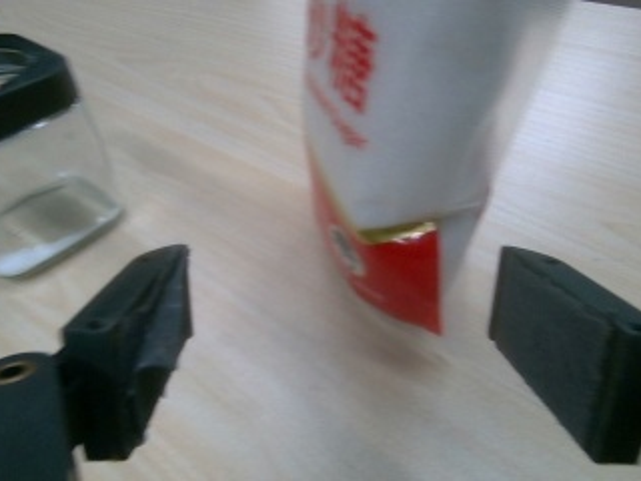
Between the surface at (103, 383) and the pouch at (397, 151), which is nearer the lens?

The surface at (103, 383).

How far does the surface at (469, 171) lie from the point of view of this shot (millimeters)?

Around 117 millimeters.

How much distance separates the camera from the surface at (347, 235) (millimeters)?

Around 147 millimeters.

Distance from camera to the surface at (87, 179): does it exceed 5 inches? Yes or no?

Yes.

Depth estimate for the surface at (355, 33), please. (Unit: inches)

Around 4.2 inches.

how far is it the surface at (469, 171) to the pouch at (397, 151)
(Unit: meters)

Around 0.020 meters.

